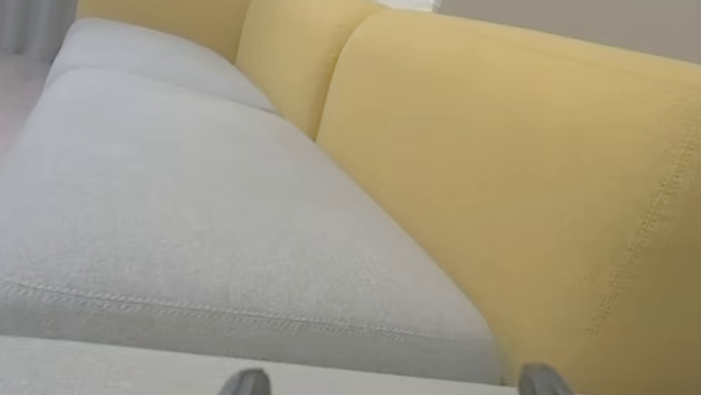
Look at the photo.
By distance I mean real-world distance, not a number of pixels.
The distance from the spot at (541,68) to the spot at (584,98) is 12.4 centimetres.
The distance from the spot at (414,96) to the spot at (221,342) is 71.6 centimetres.
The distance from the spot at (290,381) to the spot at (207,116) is 91.2 centimetres.
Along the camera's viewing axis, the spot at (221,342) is 56.9 centimetres out.
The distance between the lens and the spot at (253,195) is 81.7 centimetres.
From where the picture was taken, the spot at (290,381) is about 41.3 centimetres away.
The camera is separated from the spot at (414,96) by 117.5 centimetres.
